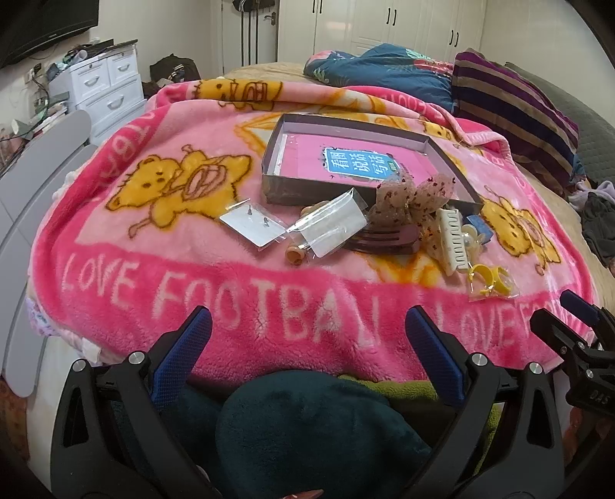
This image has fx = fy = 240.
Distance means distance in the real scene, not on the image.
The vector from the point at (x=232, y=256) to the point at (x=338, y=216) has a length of 10.8cm.
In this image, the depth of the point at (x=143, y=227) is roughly 22.8cm.
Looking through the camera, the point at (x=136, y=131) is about 29.7cm away.
